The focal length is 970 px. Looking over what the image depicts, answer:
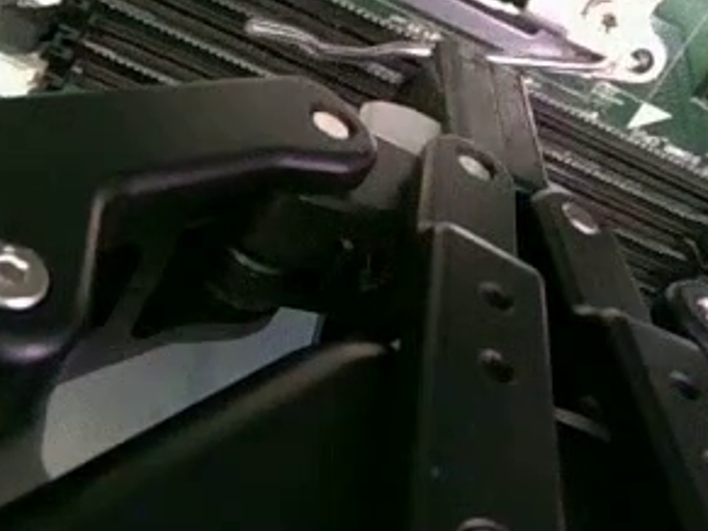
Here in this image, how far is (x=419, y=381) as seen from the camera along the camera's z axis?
3.18 inches

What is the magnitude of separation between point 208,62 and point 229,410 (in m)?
0.12

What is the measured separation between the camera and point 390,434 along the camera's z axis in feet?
0.27

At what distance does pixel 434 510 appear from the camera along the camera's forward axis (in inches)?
2.70

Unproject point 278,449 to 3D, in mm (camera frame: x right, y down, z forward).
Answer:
(-6, 14, 78)

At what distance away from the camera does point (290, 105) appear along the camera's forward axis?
0.374 feet

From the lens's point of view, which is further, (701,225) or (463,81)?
(701,225)

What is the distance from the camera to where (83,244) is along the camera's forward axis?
0.266ft

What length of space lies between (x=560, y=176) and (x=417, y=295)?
0.11 meters

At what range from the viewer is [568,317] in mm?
108

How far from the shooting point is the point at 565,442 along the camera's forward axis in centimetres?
9.4

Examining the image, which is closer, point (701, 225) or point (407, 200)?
point (407, 200)

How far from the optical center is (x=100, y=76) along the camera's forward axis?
186mm

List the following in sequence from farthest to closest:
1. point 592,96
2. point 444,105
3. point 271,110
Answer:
point 592,96 > point 444,105 > point 271,110

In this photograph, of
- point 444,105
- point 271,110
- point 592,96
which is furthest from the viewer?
point 592,96

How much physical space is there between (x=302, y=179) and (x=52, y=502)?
5.0cm

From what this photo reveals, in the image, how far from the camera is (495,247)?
0.11 m

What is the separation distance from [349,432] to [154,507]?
0.02m

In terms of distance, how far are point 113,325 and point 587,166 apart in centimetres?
12.3

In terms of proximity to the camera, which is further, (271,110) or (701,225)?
(701,225)

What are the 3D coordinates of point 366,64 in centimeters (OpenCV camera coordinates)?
(0.2, -3.9, 18.5)

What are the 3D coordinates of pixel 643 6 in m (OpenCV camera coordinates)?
(0.054, -0.048, 0.172)
